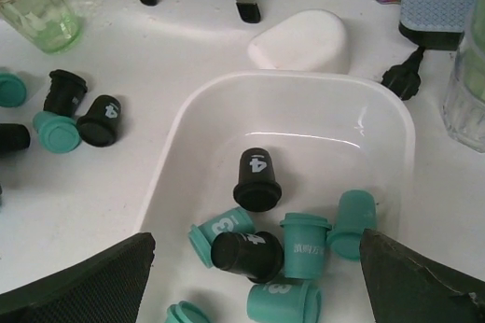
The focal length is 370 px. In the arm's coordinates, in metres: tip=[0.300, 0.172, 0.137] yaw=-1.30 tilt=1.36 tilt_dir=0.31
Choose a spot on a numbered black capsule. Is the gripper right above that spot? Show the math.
Numbered black capsule: at (258, 191)
Spot straight below the gripper: (278, 296)
Offset right in the picture ≈ -0.011 m
Offset up in the picture ≈ 0.076 m
Picture right, in the arm's axes = (cos(yaw), sin(yaw)) = (cos(-1.30), sin(-1.30)) = (0.267, -0.964)
Picture up, in the arm's axes = (-sin(yaw), cos(yaw)) = (0.964, 0.267)
Move = offset right · picture right + offset up · picture up = -0.011 · (0.267, -0.964) + 0.076 · (0.964, 0.267) = (0.070, 0.031) m
Goal = tip + move = (0.300, 0.172) + (0.070, 0.031) = (0.370, 0.203) m
Distance to move = √(0.070² + 0.031²) = 0.077 m
Lined up (within 0.02 m)? 0.077 ≥ 0.02, so no
